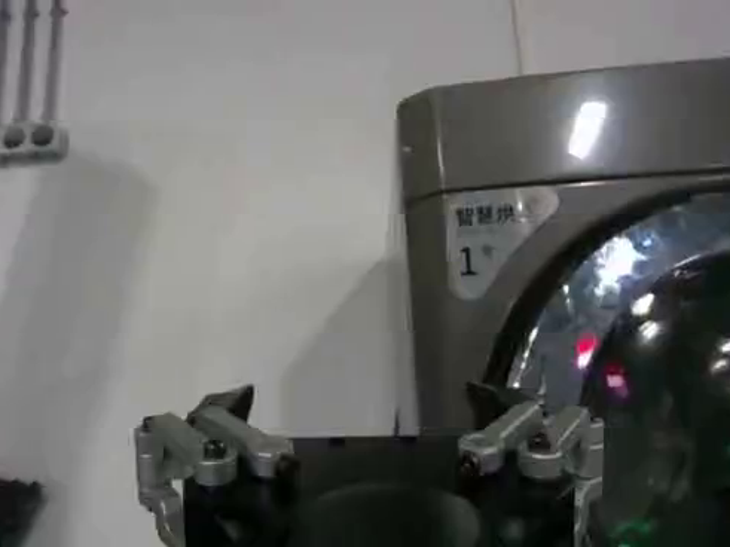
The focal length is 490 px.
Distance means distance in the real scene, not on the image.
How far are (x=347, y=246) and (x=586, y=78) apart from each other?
0.836 metres

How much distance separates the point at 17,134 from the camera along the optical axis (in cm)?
141.9

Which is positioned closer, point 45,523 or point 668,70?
point 668,70

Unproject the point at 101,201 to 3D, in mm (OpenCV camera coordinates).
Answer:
(-772, -211, 1401)

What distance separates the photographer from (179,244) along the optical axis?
136.6 centimetres

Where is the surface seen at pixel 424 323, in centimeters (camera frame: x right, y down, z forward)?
(6.7, 5.7, 56.5)

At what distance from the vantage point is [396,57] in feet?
4.907

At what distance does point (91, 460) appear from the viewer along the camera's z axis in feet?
4.051

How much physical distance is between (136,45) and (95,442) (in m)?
1.198

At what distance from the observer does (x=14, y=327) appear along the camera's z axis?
1.319 m

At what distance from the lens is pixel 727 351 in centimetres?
59.7

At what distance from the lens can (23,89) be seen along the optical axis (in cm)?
149.0

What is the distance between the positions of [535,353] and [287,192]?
3.263 feet

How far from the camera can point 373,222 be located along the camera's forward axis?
1.373 metres

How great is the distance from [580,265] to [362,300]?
80.3 centimetres

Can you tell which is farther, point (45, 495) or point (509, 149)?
point (45, 495)
